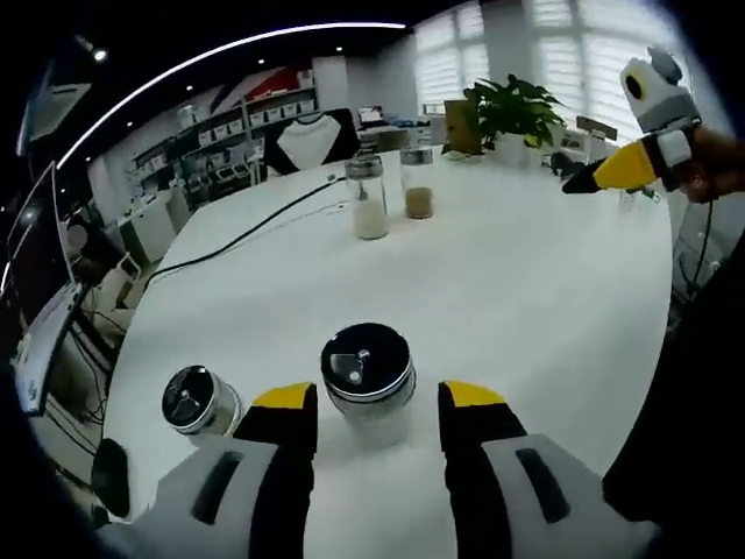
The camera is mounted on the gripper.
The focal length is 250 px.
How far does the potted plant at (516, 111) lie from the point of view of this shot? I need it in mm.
~609 mm
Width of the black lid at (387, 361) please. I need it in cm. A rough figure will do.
~4 cm
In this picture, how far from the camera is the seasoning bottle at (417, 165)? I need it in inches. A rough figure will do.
~14 in
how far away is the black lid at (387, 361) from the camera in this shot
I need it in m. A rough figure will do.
~0.11 m
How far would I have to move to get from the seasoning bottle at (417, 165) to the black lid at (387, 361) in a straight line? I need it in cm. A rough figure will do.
~34 cm
